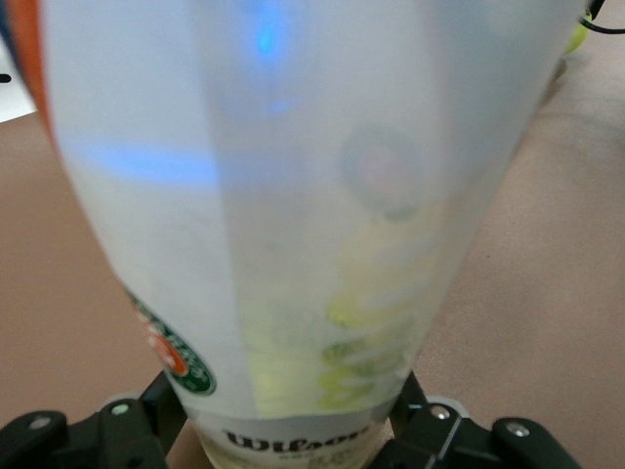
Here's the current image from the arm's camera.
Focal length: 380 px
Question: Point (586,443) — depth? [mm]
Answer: ~167 mm.

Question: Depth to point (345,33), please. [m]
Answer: ~0.049 m.

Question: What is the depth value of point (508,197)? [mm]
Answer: ~291 mm.

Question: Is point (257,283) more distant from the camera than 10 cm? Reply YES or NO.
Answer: NO.

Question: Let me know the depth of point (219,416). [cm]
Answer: ~9.3 cm.

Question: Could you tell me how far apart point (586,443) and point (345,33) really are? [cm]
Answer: ~20.3 cm.

